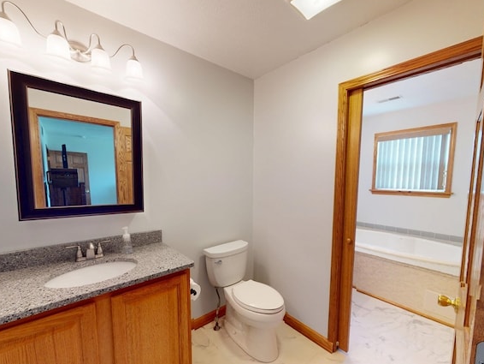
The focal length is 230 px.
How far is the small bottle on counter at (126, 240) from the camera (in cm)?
151.0
